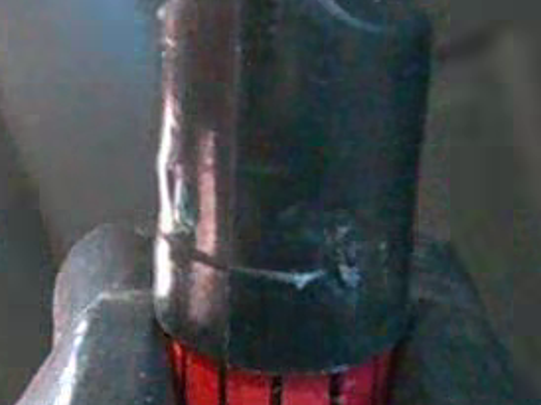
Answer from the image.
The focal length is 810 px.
The camera is separated from the black end cap at column 291, row 202 by 2.5 inches.
From the lens, the spot at pixel column 184, row 14 is about 2.5 inches away.
Seen from the camera, the spot at pixel column 297, row 204 lies at a depth of 2.5 inches.
Along the camera's viewing axis, the spot at pixel column 395, row 378 is 2.8 inches out.
In camera coordinates, the spot at pixel column 170, row 338 has a depth of 2.8 inches.
The spot at pixel column 271, row 164 sits 2.5 inches from the camera.
The spot at pixel column 95, row 392 is at a depth of 2.5 inches.
